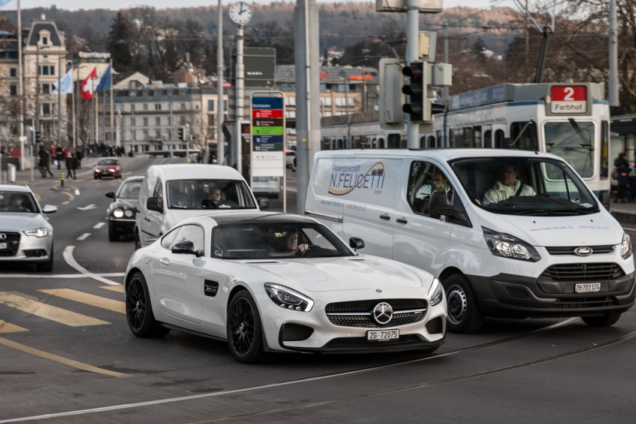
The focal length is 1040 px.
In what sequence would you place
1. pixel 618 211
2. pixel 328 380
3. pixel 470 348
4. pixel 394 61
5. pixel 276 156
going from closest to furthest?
pixel 328 380, pixel 470 348, pixel 394 61, pixel 276 156, pixel 618 211

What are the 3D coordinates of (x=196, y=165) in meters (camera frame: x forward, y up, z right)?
(18.87, 0.84, -2.20)

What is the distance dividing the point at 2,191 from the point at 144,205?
2533 millimetres

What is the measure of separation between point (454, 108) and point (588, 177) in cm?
600

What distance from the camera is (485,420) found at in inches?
267

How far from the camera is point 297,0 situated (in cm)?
2006

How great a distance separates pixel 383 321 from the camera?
893 centimetres

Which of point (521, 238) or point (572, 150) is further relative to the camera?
point (572, 150)

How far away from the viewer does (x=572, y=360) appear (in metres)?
9.18

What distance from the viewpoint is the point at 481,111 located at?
2626 centimetres

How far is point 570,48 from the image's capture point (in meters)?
48.4

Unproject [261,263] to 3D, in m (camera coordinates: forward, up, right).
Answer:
(9.56, -0.48, -0.52)

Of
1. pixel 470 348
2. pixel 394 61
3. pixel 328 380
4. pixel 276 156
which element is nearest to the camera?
pixel 328 380

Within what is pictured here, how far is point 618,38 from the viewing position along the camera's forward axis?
4676 cm

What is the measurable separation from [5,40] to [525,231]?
200 feet

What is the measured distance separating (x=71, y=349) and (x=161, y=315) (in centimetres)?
95

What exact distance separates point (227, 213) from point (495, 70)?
69.3 metres

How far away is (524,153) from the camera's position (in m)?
12.2

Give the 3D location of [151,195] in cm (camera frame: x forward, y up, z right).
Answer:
(1871, 29, -300)

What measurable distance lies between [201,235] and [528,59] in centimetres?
4639

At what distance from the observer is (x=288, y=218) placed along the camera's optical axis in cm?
1061

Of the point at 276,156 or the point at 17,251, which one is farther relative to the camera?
the point at 276,156

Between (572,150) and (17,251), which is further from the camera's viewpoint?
(572,150)
